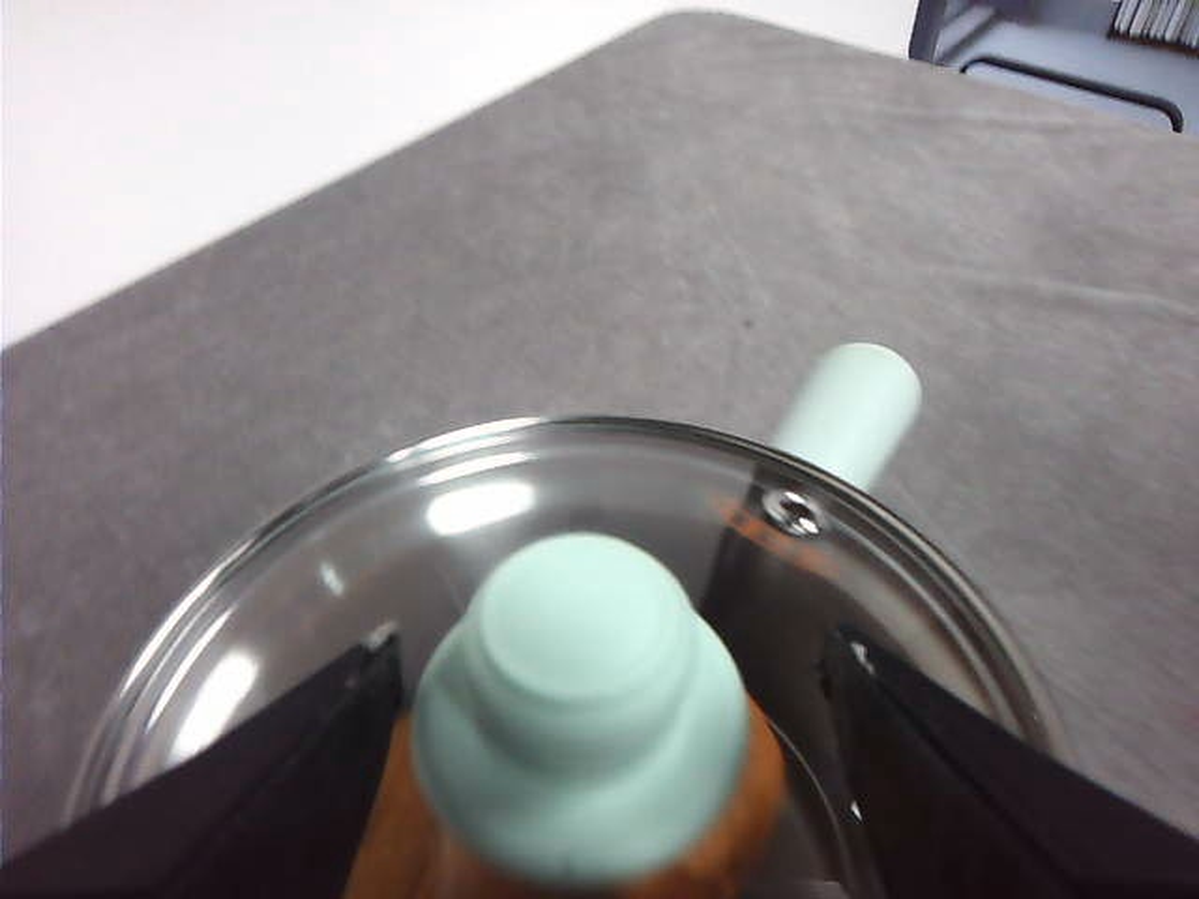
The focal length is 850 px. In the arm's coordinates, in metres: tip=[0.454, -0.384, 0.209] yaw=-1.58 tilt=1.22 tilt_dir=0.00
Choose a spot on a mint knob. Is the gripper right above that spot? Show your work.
Mint knob: pixel (576, 703)
Where the gripper would land: (620, 654)
Offset right in the picture ≈ -0.005 m
Offset up in the picture ≈ -0.015 m
Picture right, in the arm's axes = (cos(yaw), sin(yaw)) = (cos(-1.58), sin(-1.58)) = (-0.009, -1.000)
Picture up, in the arm's axes = (-sin(yaw), cos(yaw)) = (1.000, -0.009)
Move = offset right · picture right + offset up · picture up = -0.005 · (-0.009, -1.000) + (-0.015) · (1.000, -0.009) = (-0.015, 0.005) m
Goal = tip + move = (0.454, -0.384) + (-0.015, 0.005) = (0.439, -0.379) m
Distance to move = √((-0.015)² + 0.005²) = 0.016 m
Lined up (within 0.02 m)? 0.016 < 0.02, so yes
